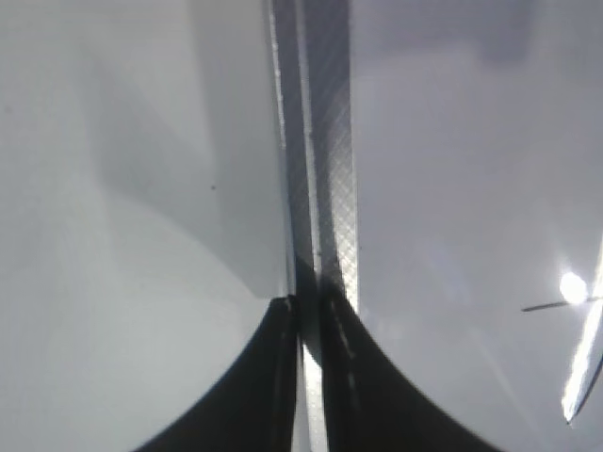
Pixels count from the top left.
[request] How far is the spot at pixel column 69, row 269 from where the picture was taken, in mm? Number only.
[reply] 135
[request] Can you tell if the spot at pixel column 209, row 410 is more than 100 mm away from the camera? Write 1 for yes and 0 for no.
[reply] 0
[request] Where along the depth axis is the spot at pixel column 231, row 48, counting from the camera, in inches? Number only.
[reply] 4.5
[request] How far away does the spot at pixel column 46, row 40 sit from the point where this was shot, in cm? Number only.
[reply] 10.9
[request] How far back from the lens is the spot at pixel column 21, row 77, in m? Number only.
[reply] 0.110
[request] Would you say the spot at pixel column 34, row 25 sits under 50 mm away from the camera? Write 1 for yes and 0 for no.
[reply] 0
